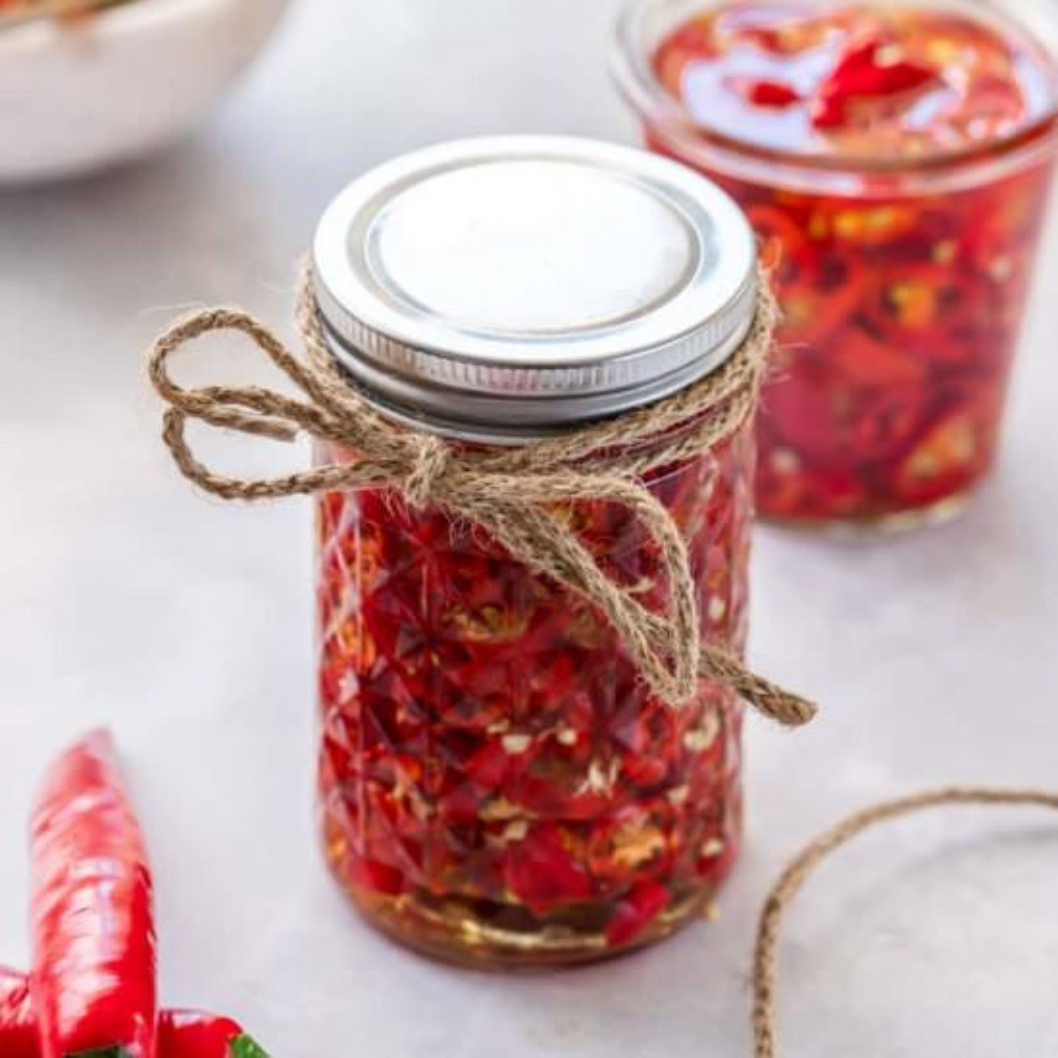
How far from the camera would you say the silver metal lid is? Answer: Along the camera's viewing axis, the silver metal lid is 543 mm out.
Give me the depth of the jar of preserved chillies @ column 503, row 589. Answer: The jar of preserved chillies @ column 503, row 589 sits 551 mm from the camera.
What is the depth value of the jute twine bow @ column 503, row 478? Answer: The jute twine bow @ column 503, row 478 is at a depth of 525 mm.
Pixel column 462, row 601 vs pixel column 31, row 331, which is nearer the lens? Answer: Comparing pixel column 462, row 601 and pixel column 31, row 331, the smaller distance from the camera belongs to pixel column 462, row 601.
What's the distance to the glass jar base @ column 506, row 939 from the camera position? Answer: In this image, the depth of the glass jar base @ column 506, row 939 is roughly 593 mm.
